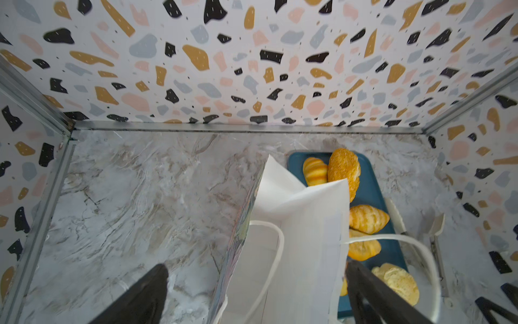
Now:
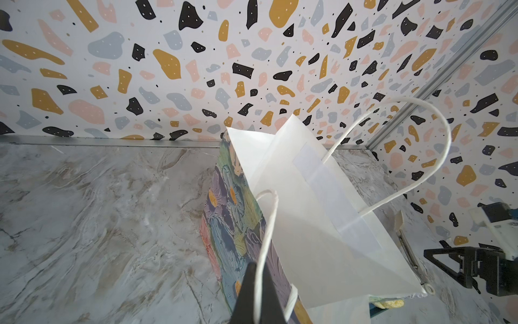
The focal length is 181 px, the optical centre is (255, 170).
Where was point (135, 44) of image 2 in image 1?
[166, 43]
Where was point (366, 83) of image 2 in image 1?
[431, 58]
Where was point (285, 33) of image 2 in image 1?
[321, 11]
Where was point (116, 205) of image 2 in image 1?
[160, 184]
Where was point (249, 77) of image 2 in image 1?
[278, 62]
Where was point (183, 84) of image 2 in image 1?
[212, 74]
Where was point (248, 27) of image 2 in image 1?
[277, 11]
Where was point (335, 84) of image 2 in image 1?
[385, 62]
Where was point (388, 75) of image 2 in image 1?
[467, 45]
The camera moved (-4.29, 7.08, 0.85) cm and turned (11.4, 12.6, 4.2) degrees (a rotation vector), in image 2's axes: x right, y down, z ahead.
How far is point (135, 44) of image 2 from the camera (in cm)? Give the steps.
In image 1: (166, 43)
Lens distortion: small, but non-square pixels can throw off triangulation
Estimated depth ≈ 33.5 cm
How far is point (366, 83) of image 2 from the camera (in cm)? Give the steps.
In image 1: (431, 58)
Lens distortion: small, but non-square pixels can throw off triangulation
Estimated depth ≈ 57.3 cm
